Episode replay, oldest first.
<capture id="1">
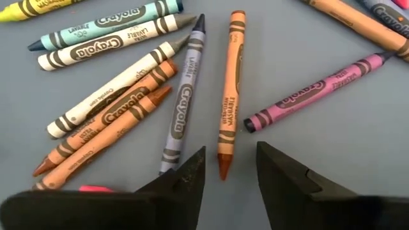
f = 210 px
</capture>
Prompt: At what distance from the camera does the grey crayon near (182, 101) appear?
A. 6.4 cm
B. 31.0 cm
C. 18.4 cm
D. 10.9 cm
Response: D.

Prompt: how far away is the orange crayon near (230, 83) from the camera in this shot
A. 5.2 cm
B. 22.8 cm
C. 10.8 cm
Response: C.

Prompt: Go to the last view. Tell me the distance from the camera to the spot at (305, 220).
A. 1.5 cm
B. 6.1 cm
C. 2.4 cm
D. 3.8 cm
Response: B.

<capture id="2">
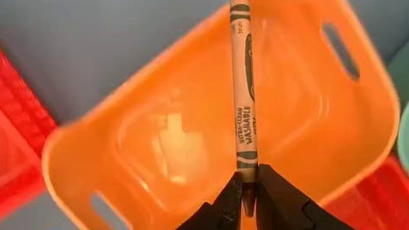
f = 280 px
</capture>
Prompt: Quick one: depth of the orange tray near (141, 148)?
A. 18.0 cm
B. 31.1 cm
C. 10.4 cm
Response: A.

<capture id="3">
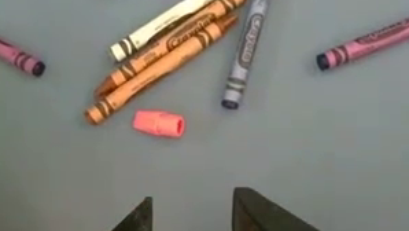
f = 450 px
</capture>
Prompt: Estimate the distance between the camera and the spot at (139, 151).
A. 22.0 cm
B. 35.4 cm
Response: A.

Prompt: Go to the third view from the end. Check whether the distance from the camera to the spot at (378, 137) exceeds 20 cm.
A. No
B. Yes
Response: A.

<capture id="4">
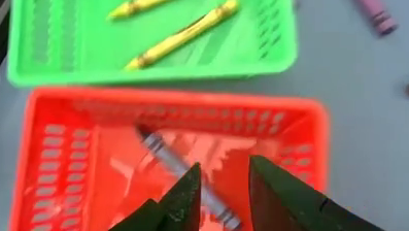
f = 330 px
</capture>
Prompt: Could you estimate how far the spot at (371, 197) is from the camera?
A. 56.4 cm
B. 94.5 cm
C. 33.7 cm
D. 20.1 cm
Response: D.

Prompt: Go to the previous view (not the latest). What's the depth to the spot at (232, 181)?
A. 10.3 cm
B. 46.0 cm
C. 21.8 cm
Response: C.

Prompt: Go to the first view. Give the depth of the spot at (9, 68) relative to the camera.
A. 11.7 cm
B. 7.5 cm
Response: A.

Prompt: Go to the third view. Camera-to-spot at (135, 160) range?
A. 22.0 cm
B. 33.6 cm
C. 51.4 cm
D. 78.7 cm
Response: A.

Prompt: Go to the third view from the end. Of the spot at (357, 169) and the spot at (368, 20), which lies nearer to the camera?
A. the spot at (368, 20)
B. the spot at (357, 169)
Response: B.

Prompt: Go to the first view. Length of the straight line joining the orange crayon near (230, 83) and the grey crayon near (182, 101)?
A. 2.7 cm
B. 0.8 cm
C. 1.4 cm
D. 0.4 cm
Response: A.

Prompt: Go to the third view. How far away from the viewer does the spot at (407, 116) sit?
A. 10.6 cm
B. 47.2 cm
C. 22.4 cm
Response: C.

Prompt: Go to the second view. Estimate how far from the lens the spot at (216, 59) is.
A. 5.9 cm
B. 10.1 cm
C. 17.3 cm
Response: C.

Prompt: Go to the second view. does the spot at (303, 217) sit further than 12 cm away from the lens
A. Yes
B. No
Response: B.

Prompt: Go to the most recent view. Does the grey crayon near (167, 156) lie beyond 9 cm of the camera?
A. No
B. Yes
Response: B.

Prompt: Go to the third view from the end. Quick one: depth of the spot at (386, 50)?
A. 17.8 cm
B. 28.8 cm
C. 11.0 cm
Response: A.

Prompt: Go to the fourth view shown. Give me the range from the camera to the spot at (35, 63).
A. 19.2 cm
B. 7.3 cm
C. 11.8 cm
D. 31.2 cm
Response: A.

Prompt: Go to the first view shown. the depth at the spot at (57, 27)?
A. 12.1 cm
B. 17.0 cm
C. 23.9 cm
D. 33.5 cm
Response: A.

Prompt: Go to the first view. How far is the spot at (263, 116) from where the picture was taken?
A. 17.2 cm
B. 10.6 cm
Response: B.

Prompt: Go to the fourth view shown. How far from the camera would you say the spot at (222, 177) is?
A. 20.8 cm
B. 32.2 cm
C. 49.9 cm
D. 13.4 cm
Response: A.

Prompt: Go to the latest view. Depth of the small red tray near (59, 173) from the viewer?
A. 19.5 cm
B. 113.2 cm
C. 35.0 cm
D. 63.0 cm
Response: A.

